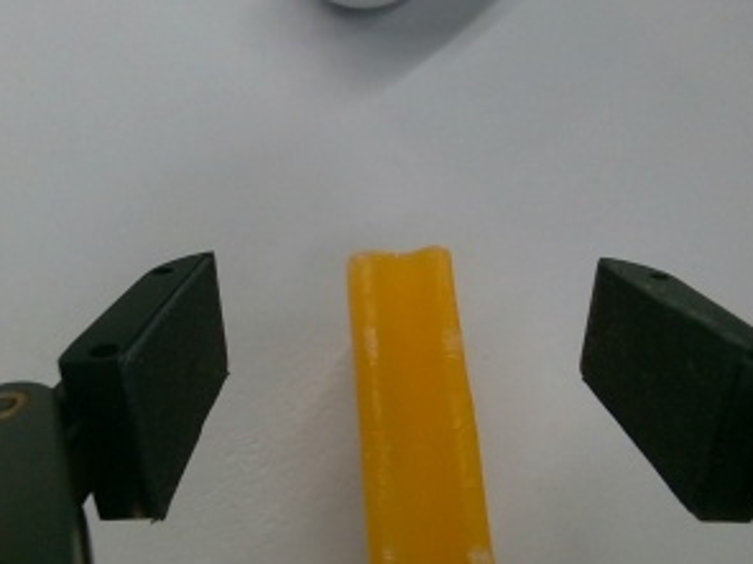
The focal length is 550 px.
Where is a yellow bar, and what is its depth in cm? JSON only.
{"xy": [430, 539], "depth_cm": 12.2}
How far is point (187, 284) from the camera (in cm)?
9.2
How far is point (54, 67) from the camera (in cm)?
25.7
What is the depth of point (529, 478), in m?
0.19
